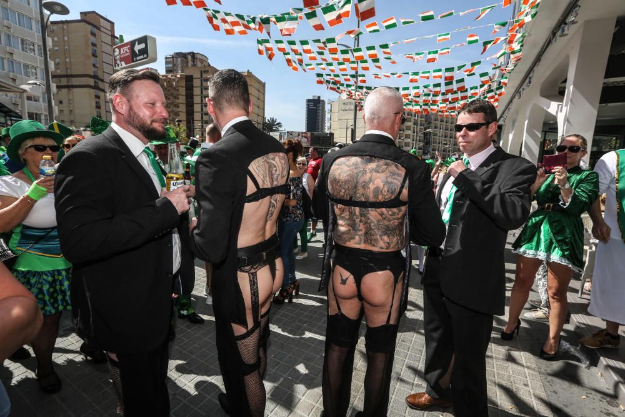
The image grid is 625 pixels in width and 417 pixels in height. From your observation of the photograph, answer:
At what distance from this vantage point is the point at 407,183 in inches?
82.7

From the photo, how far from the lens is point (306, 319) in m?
4.25

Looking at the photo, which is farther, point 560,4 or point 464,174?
point 560,4

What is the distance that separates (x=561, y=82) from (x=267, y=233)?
12990 mm

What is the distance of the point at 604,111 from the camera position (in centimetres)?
1315

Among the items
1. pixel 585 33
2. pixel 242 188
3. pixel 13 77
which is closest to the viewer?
pixel 242 188

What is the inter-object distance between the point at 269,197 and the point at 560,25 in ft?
24.8

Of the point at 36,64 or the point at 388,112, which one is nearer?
the point at 388,112

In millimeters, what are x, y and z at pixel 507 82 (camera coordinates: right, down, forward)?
(6792, -4404, 10656)

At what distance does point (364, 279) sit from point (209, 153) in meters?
1.34

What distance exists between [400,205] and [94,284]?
77.3 inches

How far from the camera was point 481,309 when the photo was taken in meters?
2.25

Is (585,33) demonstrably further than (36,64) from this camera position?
No

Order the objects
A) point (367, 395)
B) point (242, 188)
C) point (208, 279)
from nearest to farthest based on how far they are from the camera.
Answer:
point (242, 188)
point (367, 395)
point (208, 279)

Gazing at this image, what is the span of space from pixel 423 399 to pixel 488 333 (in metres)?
0.89

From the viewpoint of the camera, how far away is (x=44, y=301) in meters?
2.77

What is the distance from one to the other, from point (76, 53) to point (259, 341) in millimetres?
95009

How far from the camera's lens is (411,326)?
410 centimetres

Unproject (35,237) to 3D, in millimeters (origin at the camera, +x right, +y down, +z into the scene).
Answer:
(-2476, 257, 2729)

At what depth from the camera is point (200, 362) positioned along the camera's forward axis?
3238 mm

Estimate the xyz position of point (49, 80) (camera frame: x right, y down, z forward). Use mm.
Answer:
(-9615, -4653, 11148)

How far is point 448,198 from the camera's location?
2.79m

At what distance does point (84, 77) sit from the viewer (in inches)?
2815
